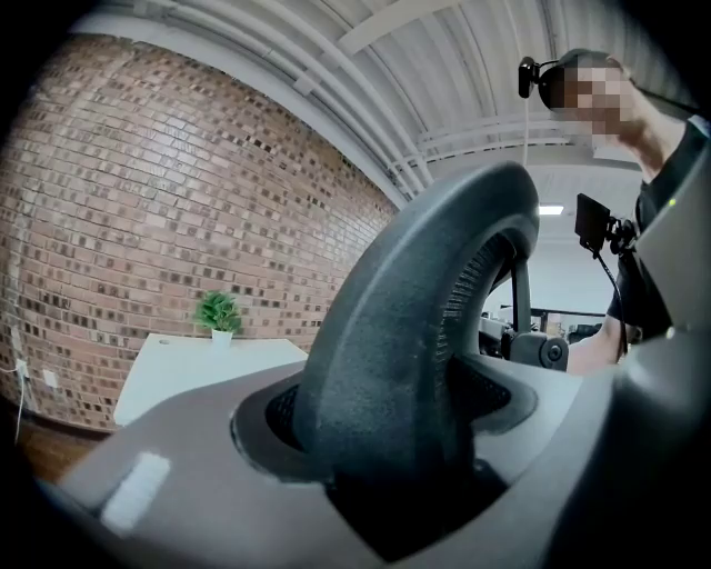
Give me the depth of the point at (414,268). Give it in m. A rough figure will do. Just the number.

0.08

